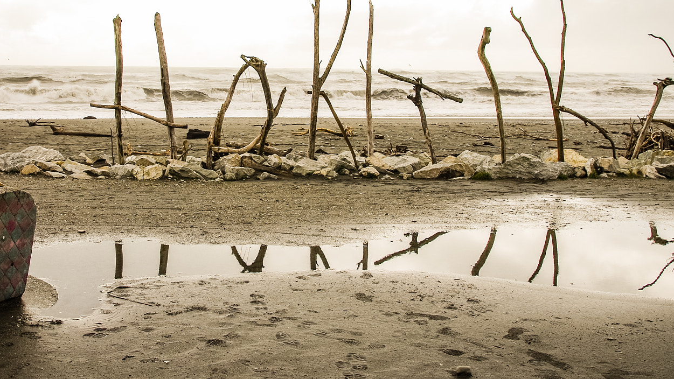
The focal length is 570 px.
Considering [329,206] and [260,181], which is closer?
[329,206]

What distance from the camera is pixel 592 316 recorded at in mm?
3901

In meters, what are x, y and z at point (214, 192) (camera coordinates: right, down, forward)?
(-1.74, 0.04, 7.94)

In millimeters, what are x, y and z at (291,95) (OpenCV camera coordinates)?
(-2784, -5669, 33812)

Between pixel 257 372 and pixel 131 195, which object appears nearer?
pixel 257 372

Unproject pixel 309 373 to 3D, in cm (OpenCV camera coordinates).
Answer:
(-15, 92, 295)

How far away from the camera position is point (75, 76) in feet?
140

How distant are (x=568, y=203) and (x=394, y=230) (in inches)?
117

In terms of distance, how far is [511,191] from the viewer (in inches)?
338

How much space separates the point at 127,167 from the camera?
890 centimetres

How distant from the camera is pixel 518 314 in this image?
3871mm

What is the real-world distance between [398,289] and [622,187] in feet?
20.7

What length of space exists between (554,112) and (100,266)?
7.79 m

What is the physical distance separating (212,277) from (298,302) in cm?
86

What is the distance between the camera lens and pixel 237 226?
6.06 meters

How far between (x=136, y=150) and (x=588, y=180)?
8.61m

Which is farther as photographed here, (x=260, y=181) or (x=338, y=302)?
(x=260, y=181)

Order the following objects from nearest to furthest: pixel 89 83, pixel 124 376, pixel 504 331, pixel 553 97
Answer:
pixel 124 376 → pixel 504 331 → pixel 553 97 → pixel 89 83

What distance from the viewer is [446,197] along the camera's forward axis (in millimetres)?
8075

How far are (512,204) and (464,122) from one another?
13.5 m

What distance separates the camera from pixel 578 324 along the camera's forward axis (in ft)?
12.3

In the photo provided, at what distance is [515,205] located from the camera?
25.0 feet

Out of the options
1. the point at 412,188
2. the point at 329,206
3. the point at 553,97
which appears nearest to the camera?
the point at 329,206
